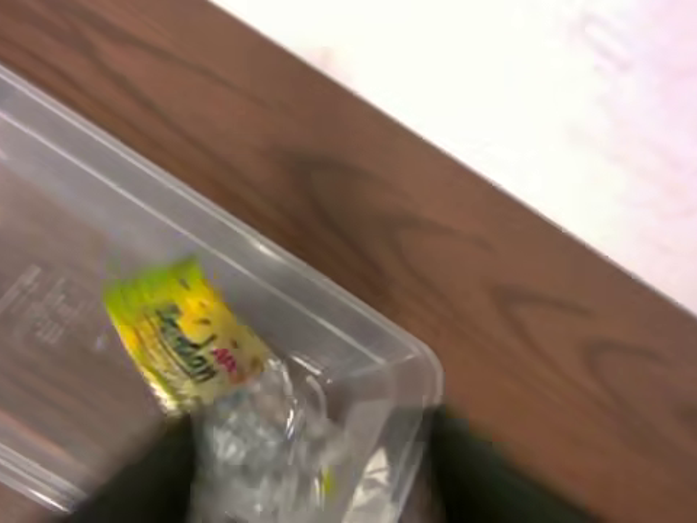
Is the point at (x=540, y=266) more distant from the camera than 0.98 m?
No

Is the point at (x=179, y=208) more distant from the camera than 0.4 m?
No

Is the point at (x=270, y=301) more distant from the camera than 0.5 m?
No

